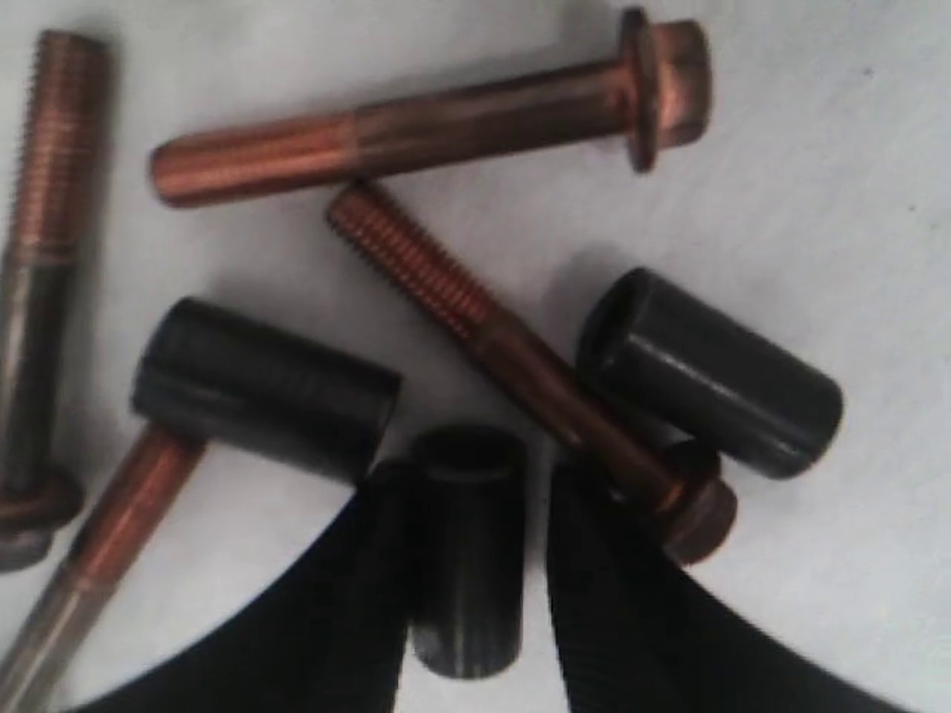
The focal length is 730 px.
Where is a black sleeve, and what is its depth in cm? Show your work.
Location: (464, 596)
Edges: (464, 424), (464, 679)
Apparent size = 679 − 424 = 255 px
Physical size ≈ 3.6 cm
Distance from the camera = focal length × physical size / apparent size = 730 × 3.6 / 255 = 10.3 cm
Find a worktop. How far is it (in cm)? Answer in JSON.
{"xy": [892, 223], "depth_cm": 10.6}
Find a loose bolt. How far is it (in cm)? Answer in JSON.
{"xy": [520, 358], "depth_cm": 10.4}
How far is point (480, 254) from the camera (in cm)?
11.3
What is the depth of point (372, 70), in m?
0.110
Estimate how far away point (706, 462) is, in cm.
10.5
